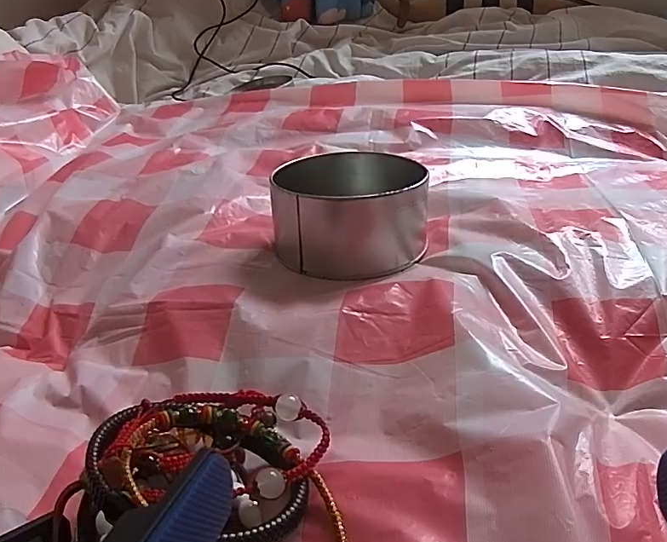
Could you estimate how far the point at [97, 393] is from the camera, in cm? 24
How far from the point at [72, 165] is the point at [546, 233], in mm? 454
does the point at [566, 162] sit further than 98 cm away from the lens no
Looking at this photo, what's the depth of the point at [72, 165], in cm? 49
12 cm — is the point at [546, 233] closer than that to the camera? no
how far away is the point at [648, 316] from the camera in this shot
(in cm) 23
